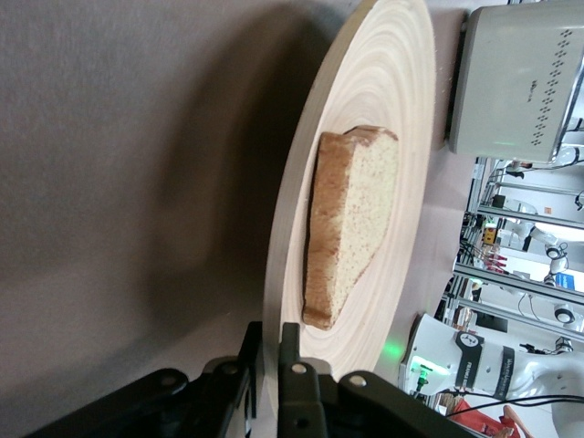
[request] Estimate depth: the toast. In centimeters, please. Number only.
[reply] 18.8
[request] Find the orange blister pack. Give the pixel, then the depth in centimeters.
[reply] Not in this picture
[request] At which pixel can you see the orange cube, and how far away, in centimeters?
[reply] No orange cube in view
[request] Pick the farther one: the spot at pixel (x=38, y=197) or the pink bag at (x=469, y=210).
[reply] No pink bag visible
